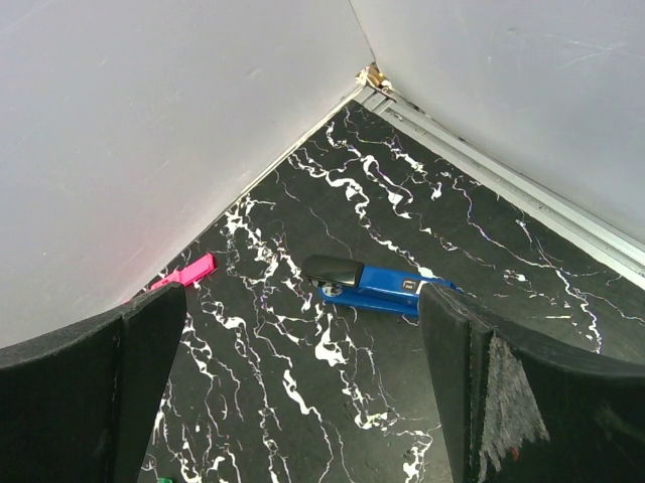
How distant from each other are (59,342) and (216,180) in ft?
1.715

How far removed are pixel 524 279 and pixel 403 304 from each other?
109mm

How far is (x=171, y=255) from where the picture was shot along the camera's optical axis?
0.607 metres

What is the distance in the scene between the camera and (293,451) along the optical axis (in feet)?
1.217

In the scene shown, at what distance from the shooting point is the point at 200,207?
23.46 inches

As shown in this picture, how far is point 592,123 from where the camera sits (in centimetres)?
30.5

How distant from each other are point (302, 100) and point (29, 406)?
565 millimetres

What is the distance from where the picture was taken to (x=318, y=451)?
0.360m

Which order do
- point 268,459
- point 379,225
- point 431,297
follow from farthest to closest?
point 379,225 > point 268,459 > point 431,297

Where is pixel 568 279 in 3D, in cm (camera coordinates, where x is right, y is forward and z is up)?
(20.8, 33.2, -2.9)

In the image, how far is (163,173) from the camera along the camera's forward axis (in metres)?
0.542

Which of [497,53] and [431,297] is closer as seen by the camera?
[431,297]

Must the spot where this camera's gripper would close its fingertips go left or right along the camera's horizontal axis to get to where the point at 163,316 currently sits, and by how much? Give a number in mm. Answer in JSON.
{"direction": "left", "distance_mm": 42}

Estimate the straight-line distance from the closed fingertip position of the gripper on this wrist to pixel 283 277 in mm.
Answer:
334

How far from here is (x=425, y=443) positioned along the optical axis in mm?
323

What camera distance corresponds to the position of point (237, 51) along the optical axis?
19.53 inches

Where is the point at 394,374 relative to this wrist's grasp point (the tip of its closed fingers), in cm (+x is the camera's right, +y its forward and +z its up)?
(7.3, 21.3, -10.2)

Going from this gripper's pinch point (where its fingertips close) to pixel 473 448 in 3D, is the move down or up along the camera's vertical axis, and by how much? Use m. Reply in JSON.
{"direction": "down", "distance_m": 0.035}

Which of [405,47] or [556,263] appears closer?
[556,263]

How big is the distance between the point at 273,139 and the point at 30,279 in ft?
1.281

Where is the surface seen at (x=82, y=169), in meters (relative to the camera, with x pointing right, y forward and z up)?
(-0.300, 0.489, 0.094)

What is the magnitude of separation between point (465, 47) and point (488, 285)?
0.739 feet

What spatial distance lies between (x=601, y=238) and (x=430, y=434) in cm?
22.1

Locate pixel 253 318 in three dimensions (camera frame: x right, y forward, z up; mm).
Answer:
(-83, 472, -87)

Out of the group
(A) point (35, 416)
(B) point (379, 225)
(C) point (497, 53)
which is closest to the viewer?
(A) point (35, 416)

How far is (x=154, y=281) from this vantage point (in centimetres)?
60.8

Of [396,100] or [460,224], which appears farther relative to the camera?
[396,100]
